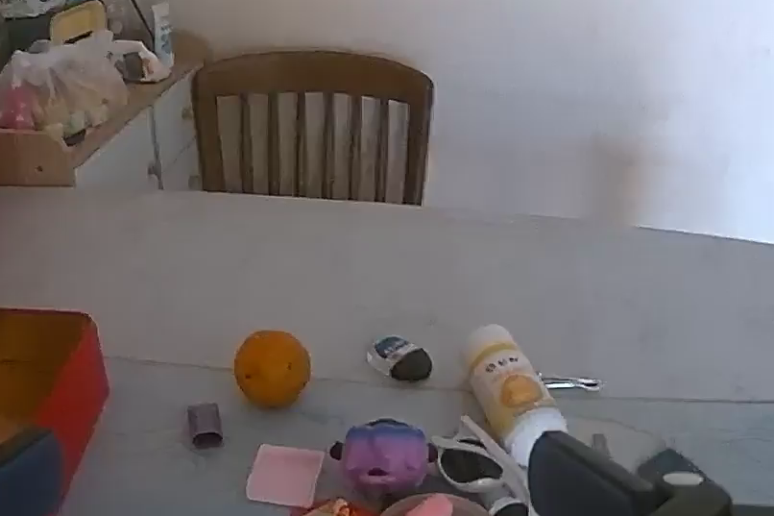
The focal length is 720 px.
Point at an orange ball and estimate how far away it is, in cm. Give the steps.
Location: (269, 360)
Edge pixels: (233, 369), (310, 369)
Span in pixels = 310 - 233 = 77 px
Actual span ≈ 5.3 cm
Depth = focal length * actual span / span in pixels = 720 * 5.3 / 77 = 49.6 cm
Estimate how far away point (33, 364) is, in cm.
53.5
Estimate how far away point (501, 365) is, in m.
0.472
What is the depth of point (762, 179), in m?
1.294
